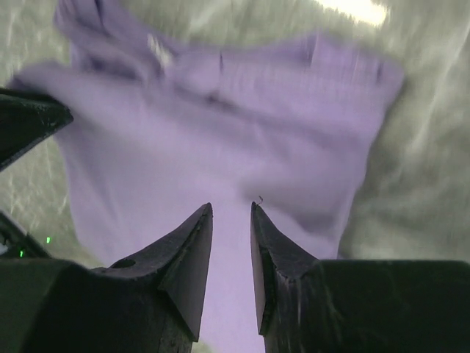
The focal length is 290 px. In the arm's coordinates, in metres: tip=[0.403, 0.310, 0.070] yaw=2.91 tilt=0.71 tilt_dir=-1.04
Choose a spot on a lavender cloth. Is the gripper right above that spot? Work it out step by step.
Lavender cloth: pixel (154, 150)
Where the gripper would land: (261, 186)
Gap right in the picture ≈ -0.084 m
Gap up in the picture ≈ 0.012 m
Picture right, in the arm's axes = (cos(yaw), sin(yaw)) = (cos(2.91), sin(2.91)) = (-0.973, 0.230)
Picture up, in the arm's axes = (-sin(yaw), cos(yaw)) = (-0.230, -0.973)
Move = gap right · picture right + gap up · picture up = -0.084 · (-0.973, 0.230) + 0.012 · (-0.230, -0.973) = (0.079, -0.031) m
Target = tip + move = (0.403, 0.310) + (0.079, -0.031) = (0.482, 0.279) m
Distance to move = √(0.079² + (-0.031)²) = 0.085 m
Lined up (within 0.02 m)? 0.085 ≥ 0.02, so no
